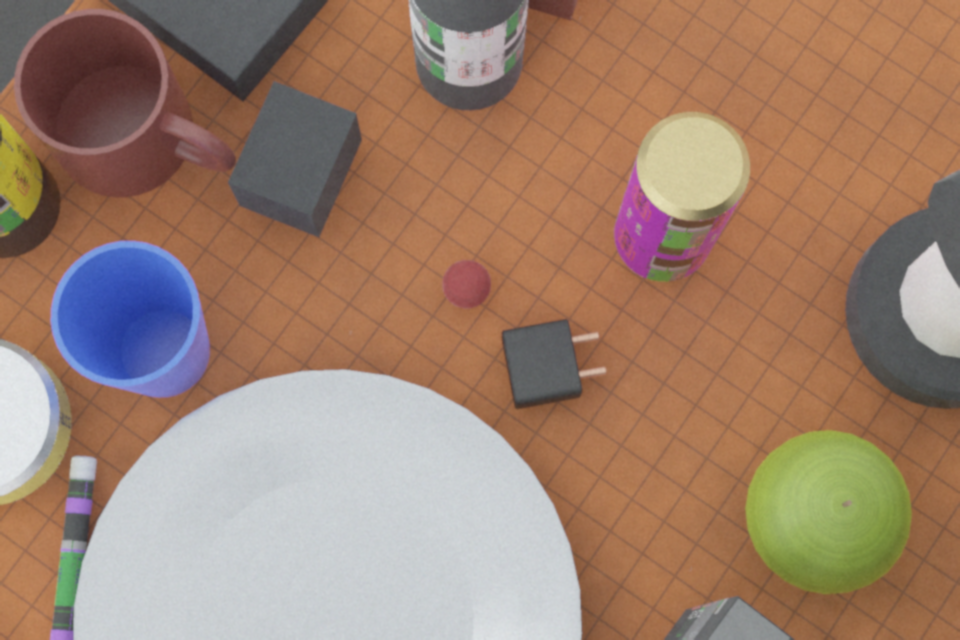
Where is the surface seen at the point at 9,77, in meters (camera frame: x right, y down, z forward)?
(-0.536, -0.276, 1.880)

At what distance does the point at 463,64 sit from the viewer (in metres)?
0.844

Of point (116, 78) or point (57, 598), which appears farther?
point (116, 78)

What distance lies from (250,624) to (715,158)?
1.103 ft

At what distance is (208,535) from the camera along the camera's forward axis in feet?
2.824

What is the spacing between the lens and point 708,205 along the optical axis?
765 mm

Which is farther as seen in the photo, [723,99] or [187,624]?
[723,99]

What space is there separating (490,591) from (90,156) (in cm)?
30.1

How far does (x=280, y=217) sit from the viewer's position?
889 millimetres

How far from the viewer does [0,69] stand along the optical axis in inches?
74.10

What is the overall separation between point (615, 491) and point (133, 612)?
257mm

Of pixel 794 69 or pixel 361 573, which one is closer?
pixel 361 573

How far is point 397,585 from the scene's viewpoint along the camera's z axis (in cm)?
85.7

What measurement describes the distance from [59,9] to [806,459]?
4.377 feet

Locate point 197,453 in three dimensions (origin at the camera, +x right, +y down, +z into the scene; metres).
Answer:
(-0.147, 0.069, 0.859)

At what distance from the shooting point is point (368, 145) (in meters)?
0.910

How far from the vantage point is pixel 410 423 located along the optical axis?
863mm
